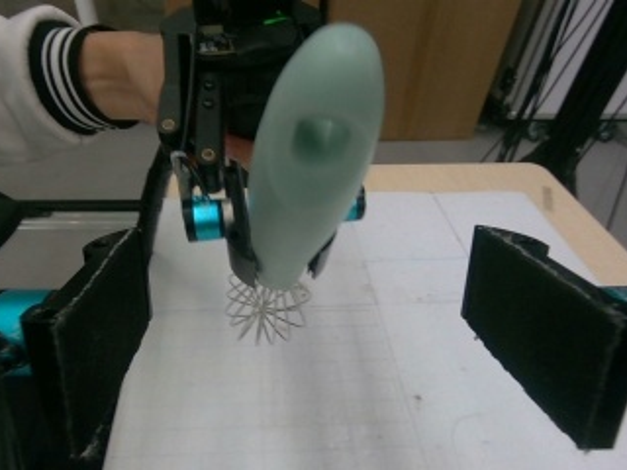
Determine whether the pale green handle seen at [318, 132] is wider than 1 centimetre. yes
